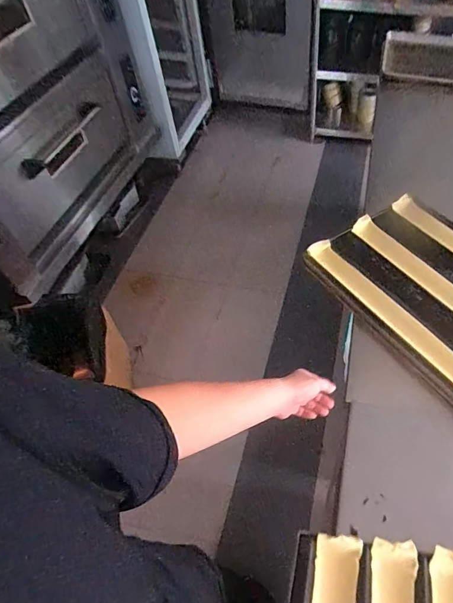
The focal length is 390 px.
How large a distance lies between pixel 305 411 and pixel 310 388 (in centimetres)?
11.9

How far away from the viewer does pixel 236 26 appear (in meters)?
2.460

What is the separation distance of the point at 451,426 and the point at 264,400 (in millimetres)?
440

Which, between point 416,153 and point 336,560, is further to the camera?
point 416,153

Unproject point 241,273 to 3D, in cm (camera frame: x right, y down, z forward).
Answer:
(10.3, -11.8, 210.5)

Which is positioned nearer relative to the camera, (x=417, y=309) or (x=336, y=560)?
(x=336, y=560)

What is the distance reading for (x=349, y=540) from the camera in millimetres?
544

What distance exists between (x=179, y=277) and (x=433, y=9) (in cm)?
200.9

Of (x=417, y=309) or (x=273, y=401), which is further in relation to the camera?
(x=417, y=309)

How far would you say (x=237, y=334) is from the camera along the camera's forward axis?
2.043 metres

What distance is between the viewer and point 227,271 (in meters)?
2.118

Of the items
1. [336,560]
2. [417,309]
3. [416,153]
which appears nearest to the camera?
[336,560]

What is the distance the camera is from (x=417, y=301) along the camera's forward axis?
2.897ft

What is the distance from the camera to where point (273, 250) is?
210.5cm

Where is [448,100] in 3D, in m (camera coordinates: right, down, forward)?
(0.883, -0.765, 1.547)

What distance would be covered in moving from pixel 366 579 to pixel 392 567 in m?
0.045

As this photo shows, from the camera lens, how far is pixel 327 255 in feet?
3.259

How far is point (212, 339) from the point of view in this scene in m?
2.080

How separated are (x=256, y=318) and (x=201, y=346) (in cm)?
32.6

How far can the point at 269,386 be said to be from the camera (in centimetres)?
58.6

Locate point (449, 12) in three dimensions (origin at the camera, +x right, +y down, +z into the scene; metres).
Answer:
(1.230, -1.529, 2.215)

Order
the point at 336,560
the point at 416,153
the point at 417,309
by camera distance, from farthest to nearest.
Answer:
the point at 416,153
the point at 417,309
the point at 336,560

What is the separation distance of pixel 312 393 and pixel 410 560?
30.1 centimetres
